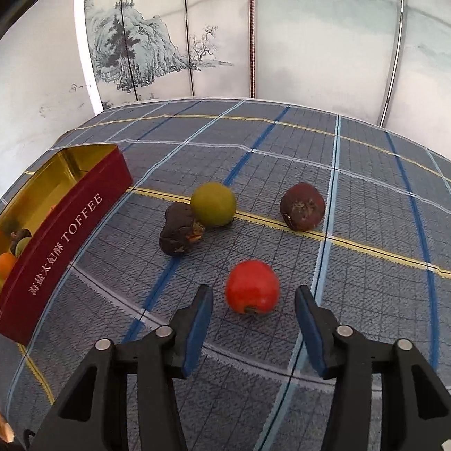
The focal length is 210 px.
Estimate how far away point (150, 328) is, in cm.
11.9
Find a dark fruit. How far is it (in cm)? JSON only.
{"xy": [301, 205], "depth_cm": 15.6}
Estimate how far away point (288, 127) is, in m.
0.304
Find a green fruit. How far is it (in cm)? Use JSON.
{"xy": [213, 201], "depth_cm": 15.1}
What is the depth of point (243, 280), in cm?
11.3
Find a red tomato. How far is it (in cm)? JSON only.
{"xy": [253, 285], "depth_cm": 11.1}
